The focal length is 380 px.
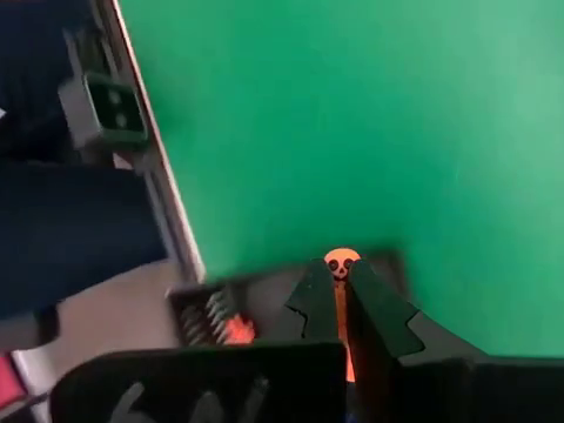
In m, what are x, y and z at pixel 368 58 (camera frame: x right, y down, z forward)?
(0.059, -0.104, 0.255)

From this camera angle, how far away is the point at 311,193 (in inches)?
10.76

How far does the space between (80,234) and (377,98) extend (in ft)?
1.567

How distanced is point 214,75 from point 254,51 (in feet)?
0.119

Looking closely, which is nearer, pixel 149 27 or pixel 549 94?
pixel 549 94

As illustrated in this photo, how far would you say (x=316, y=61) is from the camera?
26.8 cm

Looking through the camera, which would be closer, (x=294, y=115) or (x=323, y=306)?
(x=323, y=306)

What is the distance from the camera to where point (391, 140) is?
25.2 centimetres

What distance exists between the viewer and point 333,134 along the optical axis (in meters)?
0.266

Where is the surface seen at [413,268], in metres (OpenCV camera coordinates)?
(0.089, 0.038, 0.251)

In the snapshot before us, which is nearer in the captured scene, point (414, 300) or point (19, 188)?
point (414, 300)

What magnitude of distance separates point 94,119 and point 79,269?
36.8 centimetres

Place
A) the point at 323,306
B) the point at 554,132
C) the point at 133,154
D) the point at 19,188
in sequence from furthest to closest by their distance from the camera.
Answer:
the point at 19,188
the point at 133,154
the point at 554,132
the point at 323,306

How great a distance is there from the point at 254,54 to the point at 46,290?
0.479 m

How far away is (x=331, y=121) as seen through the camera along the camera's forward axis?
266mm

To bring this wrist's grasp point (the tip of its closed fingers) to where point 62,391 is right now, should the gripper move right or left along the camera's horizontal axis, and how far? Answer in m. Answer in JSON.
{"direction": "left", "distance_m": 0.041}

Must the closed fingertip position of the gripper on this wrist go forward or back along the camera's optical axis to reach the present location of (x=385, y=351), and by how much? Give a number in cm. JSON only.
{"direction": "back", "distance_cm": 4.5}

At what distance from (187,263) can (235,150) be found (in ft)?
0.318

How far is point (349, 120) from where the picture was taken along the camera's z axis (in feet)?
0.859

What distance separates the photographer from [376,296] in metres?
0.080

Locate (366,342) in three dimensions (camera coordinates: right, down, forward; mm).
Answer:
(17, 27, 77)

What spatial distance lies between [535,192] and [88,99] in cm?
29.9

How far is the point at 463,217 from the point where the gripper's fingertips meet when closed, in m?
0.163

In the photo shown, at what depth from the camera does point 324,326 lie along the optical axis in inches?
2.64

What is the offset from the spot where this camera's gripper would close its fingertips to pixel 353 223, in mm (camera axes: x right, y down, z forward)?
(30, -10, 156)

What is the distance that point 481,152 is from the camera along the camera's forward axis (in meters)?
0.232

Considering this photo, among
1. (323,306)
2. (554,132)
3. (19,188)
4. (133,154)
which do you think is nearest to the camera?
(323,306)
